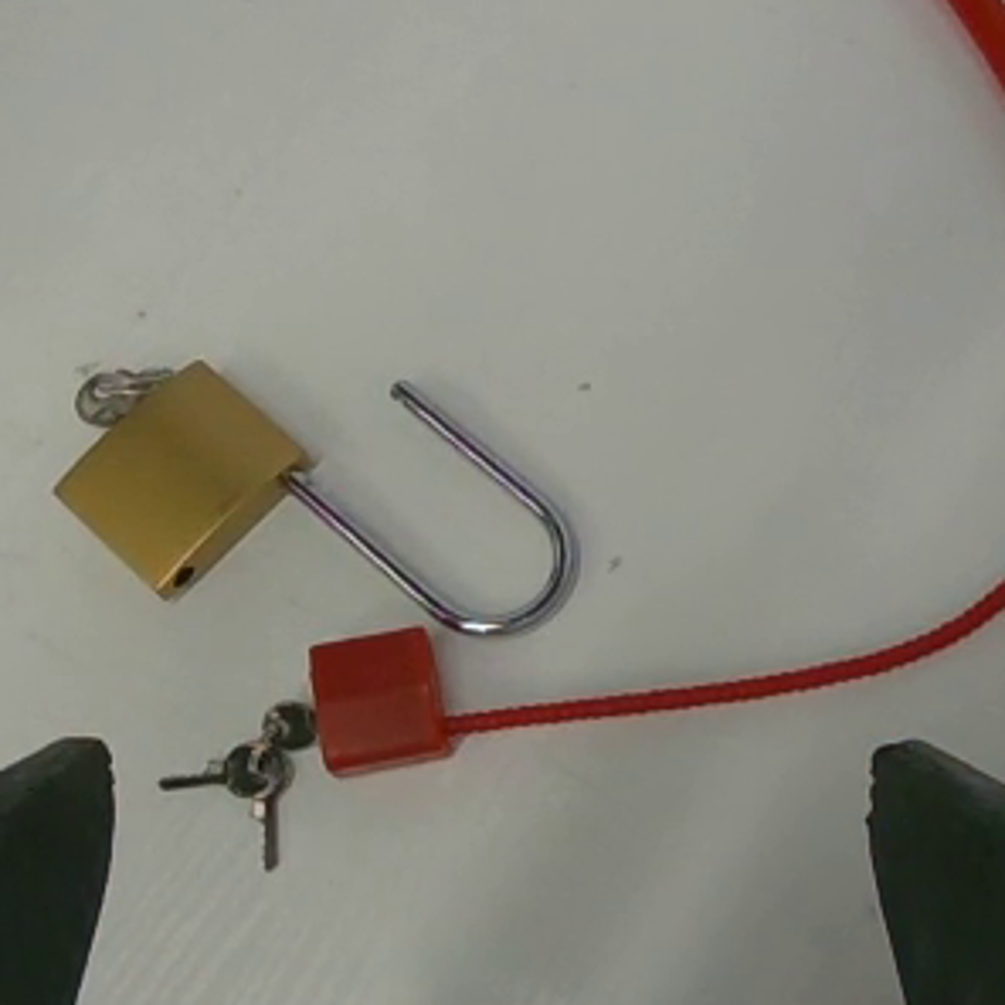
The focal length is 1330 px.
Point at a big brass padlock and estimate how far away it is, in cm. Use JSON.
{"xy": [178, 483], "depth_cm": 36.5}
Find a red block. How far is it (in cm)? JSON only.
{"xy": [381, 694], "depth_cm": 33.5}
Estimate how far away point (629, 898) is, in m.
0.328
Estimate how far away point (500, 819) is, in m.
0.339
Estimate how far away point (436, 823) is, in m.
0.341
